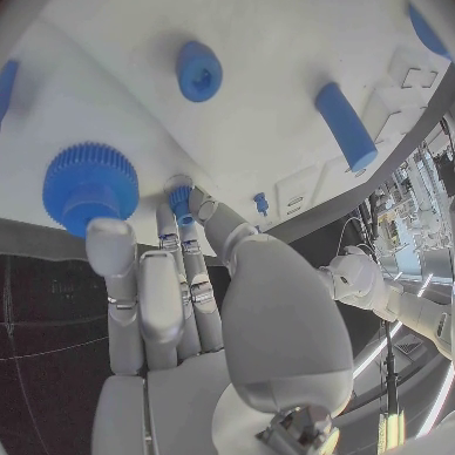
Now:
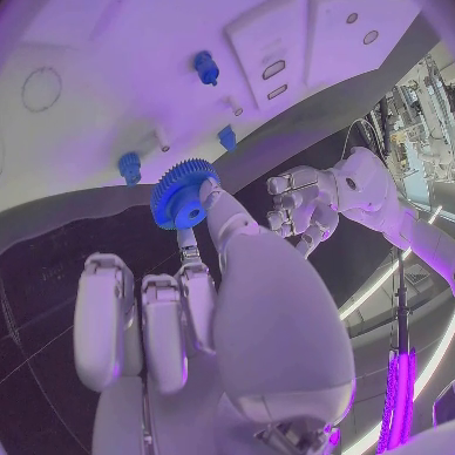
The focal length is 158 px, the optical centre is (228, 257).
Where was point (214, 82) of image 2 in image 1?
[264, 212]
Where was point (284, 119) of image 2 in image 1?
[293, 220]
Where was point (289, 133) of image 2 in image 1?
[295, 227]
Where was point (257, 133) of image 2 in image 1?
[273, 229]
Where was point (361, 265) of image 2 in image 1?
[353, 340]
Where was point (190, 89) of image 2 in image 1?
[246, 208]
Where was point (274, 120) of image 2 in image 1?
[287, 221]
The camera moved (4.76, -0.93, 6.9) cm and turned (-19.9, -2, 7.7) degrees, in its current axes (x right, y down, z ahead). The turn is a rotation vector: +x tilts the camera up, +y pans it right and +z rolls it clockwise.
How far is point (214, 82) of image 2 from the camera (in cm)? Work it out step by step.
In image 1: (264, 212)
Lens distortion: too large to triangulate
Depth by eye: about 8.0 cm
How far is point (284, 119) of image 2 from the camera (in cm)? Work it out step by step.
In image 1: (293, 220)
Lens distortion: too large to triangulate
Depth by eye: about 22.2 cm
